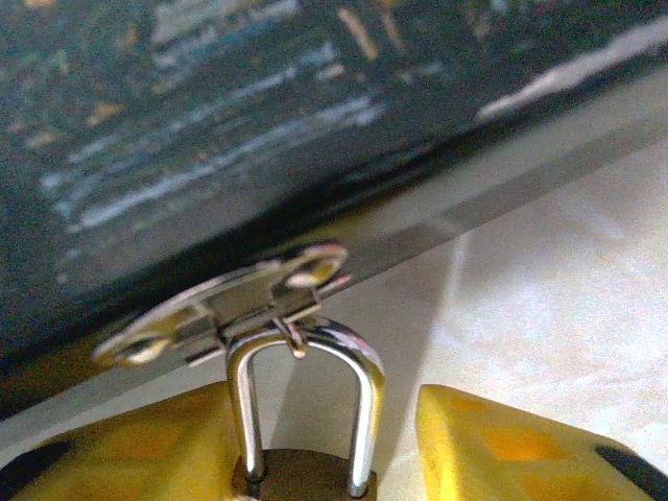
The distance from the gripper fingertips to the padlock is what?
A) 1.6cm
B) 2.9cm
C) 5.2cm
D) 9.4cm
A)
